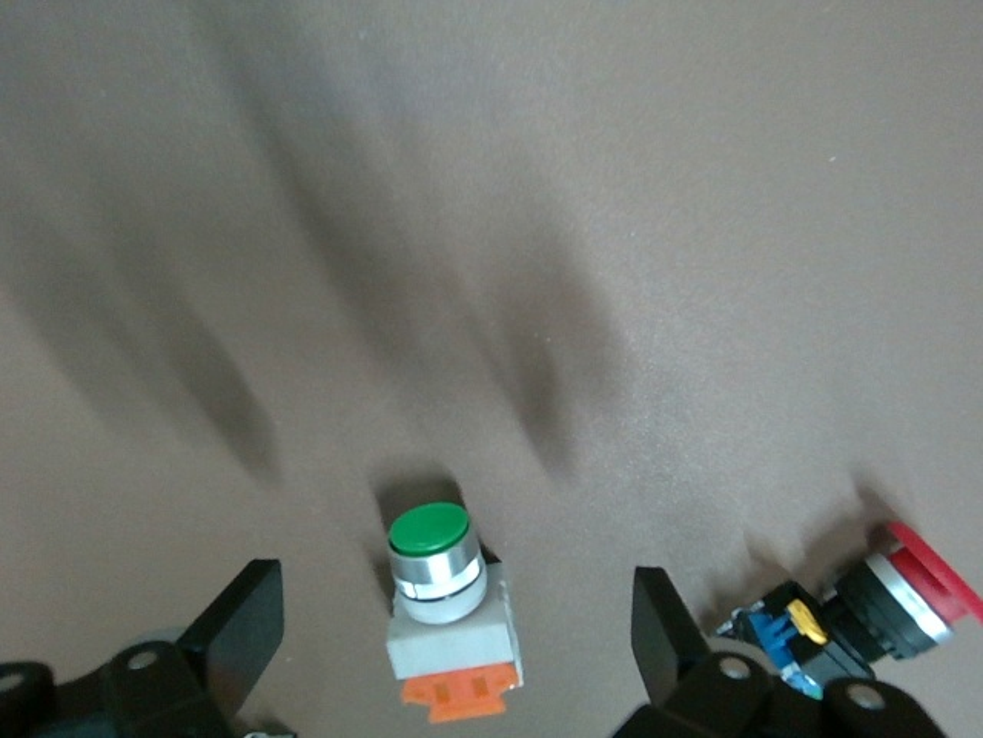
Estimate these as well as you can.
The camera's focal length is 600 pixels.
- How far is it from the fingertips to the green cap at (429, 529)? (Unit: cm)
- Roughly 2.2cm
